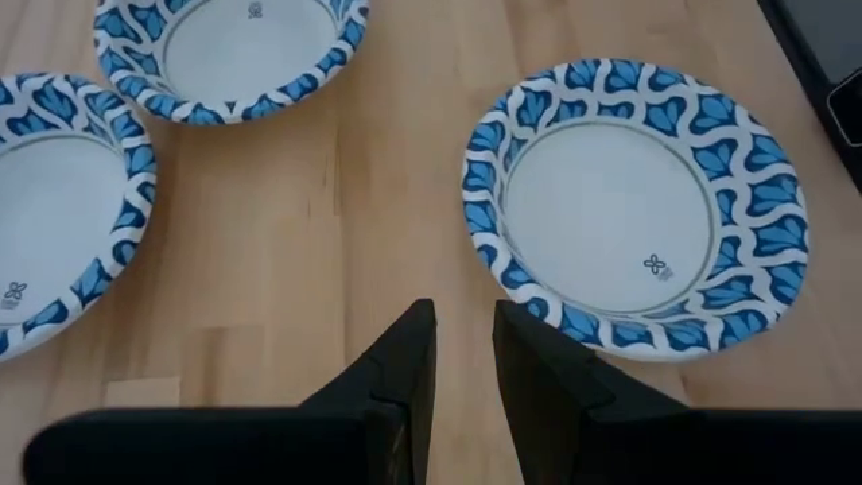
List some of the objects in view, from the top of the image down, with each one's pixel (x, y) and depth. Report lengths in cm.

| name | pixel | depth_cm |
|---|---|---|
| blue and white plate | [195, 62] | 32.6 |
| blue and white plate | [78, 175] | 28.6 |
| blue and white plate | [639, 210] | 27.4 |

